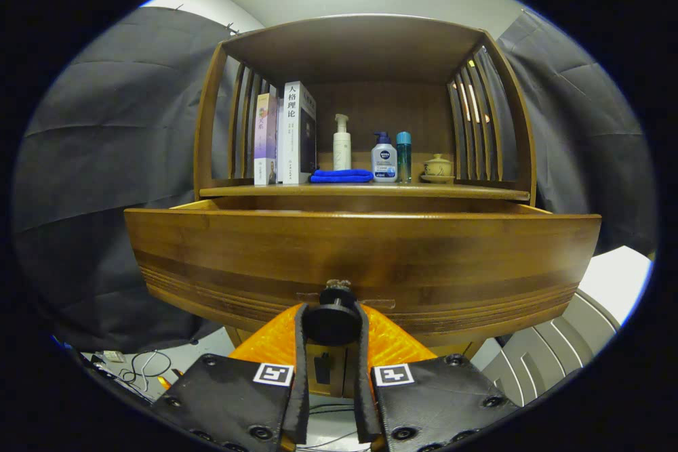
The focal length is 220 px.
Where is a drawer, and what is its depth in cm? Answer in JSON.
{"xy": [464, 265], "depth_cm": 14.1}
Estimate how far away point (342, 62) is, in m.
0.453
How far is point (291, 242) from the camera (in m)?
0.150
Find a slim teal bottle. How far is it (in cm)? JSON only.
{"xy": [404, 140], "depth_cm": 54.1}
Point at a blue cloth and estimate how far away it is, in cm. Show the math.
Pixel: (326, 175)
Edge pixels: (312, 175), (372, 175)
Apparent size = 372 - 312 = 60 px
Actual size: about 14.7 cm
Depth = focal length * actual size / apparent size = 220 * 14.7 / 60 = 53.9 cm
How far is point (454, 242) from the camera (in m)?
0.137
